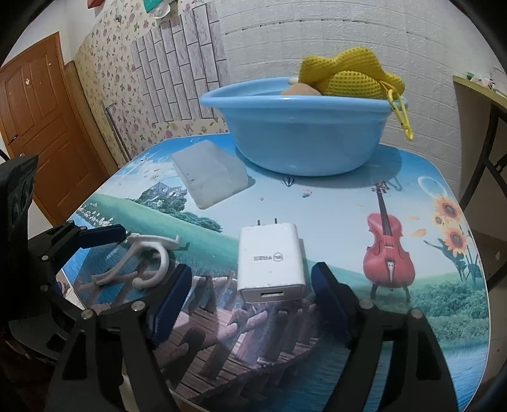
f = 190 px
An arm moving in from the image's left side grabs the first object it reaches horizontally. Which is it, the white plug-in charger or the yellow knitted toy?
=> the white plug-in charger
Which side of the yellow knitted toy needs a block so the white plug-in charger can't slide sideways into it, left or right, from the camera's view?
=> left
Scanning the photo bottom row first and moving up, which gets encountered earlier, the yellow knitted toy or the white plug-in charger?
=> the white plug-in charger
